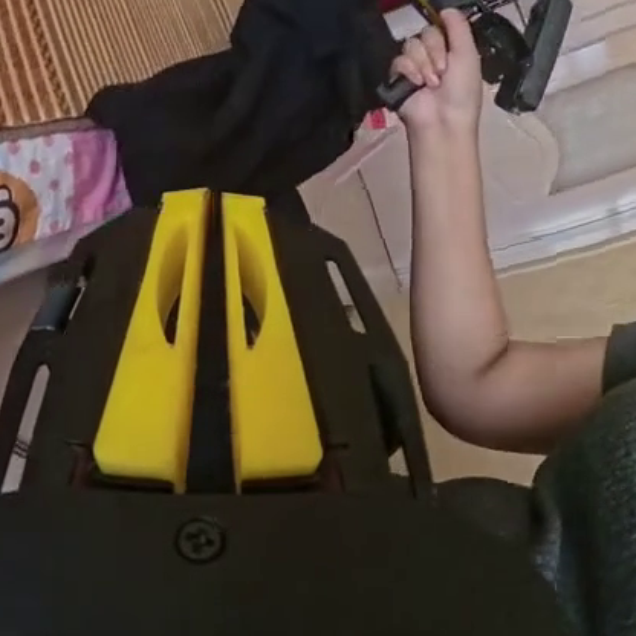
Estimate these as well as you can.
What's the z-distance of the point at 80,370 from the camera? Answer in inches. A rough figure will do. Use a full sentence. In camera coordinates, the point at 80,370 has a depth of 3 in.
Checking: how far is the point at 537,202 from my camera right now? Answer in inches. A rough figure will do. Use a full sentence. Along the camera's viewing axis, the point at 537,202 is 92 in out.
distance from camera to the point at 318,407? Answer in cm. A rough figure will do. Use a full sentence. The point at 318,407 is at a depth of 8 cm.
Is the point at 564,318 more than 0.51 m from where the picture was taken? yes
